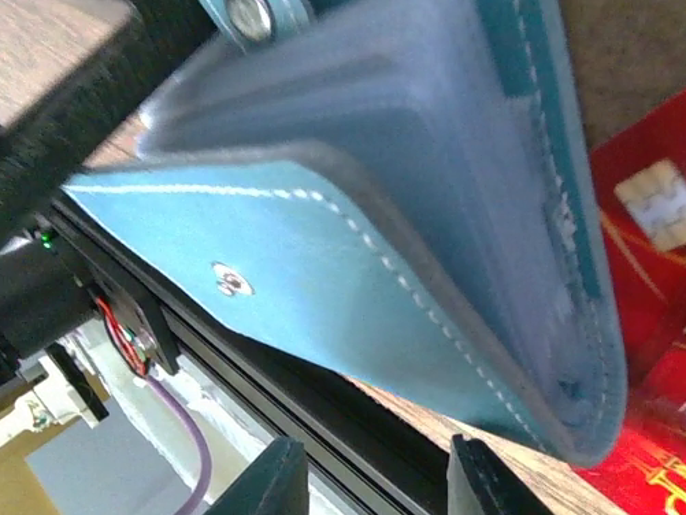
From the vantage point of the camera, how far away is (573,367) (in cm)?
8.1

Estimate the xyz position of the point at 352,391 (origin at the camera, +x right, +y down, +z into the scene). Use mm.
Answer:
(4, 49, 195)

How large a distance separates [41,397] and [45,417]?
6.8cm

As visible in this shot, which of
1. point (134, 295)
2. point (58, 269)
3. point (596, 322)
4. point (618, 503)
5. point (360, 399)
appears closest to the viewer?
point (596, 322)

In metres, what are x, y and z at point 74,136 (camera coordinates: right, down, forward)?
(-0.046, -0.021, 0.094)

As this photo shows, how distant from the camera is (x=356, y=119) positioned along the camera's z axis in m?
0.066

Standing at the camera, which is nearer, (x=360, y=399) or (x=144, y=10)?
(x=144, y=10)

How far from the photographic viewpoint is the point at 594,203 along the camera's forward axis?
0.237 ft

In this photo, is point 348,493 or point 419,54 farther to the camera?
point 348,493

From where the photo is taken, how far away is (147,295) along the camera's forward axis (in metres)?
0.294

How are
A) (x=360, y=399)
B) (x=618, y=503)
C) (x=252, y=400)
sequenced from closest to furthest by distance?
(x=618, y=503)
(x=360, y=399)
(x=252, y=400)

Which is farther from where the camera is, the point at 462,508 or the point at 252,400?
the point at 252,400

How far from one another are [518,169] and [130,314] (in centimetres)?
28.7

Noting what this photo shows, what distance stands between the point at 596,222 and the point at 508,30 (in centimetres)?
2.9

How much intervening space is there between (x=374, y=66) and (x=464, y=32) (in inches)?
0.46

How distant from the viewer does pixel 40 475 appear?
3.368 meters

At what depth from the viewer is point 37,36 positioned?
20.8cm

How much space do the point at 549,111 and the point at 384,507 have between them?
0.594ft

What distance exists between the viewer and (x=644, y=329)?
0.078 metres

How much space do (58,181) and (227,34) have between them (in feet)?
0.127

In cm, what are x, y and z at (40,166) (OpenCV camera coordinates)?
(-5.1, -1.5, 9.3)

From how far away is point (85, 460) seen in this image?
3.392 m

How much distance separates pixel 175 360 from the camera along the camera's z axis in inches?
12.73
